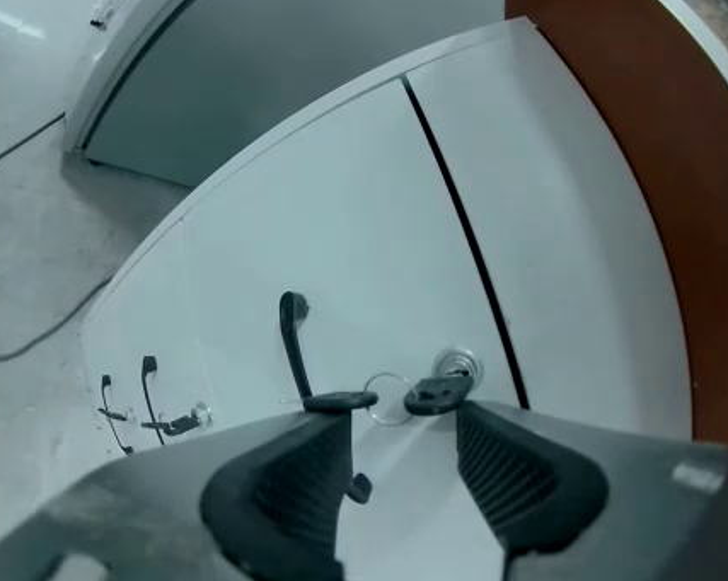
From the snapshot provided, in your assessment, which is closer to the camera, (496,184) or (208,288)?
(496,184)

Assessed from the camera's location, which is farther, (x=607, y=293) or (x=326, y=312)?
(x=326, y=312)

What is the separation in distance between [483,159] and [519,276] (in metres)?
0.052

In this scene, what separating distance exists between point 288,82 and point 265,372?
21.33 inches

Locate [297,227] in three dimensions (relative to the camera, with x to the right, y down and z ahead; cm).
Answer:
(-3.5, -3.2, 13.0)

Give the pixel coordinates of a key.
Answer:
(444, 387)

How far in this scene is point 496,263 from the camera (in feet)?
0.300

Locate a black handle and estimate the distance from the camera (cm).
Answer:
(294, 343), 12.6 cm

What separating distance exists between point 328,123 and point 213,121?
525mm

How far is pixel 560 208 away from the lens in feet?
0.264

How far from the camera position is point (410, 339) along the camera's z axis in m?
0.108

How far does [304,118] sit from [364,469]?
191mm

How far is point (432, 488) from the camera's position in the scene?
0.103 m

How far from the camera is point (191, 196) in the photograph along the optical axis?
0.563ft

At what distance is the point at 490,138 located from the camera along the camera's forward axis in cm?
9.0

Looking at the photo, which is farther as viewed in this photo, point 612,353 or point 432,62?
point 432,62

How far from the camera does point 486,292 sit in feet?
0.312

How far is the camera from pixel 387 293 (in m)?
0.112

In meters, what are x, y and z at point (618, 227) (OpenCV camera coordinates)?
(0.099, -0.024, 0.070)
